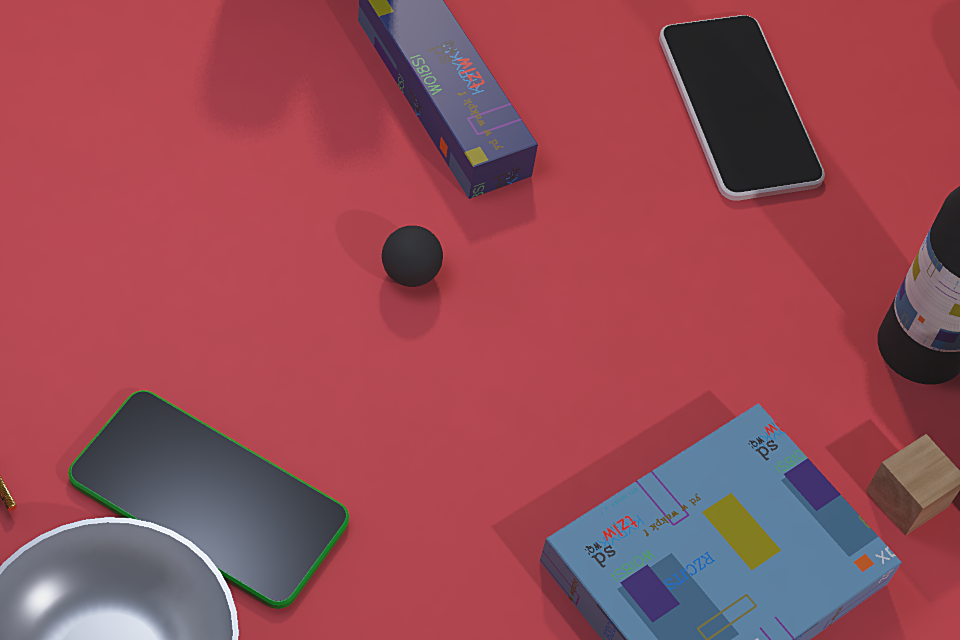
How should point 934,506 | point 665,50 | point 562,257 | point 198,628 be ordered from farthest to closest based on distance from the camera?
point 665,50, point 562,257, point 934,506, point 198,628

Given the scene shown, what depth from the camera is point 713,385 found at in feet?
3.771

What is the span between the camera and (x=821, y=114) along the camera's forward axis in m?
1.284

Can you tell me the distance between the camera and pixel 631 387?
1.143 meters

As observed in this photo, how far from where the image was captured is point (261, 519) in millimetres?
1059

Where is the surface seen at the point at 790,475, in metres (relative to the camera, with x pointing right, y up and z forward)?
(0.188, -0.094, 1.081)

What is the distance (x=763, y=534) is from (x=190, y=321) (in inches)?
15.05

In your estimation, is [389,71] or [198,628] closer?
[198,628]

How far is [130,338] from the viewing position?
3.702 ft

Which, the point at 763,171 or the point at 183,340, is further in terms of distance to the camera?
the point at 763,171

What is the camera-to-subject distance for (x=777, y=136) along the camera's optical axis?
1.258 m

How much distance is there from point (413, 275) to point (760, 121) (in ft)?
0.955

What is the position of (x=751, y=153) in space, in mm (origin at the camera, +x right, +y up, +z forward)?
(189, 116, 1247)

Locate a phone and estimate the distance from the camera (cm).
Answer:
(741, 108), 126.9 cm

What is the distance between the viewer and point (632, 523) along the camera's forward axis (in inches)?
41.48

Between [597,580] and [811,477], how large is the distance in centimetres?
15.2

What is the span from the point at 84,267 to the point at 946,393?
564 mm

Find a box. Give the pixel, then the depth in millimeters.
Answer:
(451, 92), 1215 millimeters

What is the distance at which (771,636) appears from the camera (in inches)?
40.25
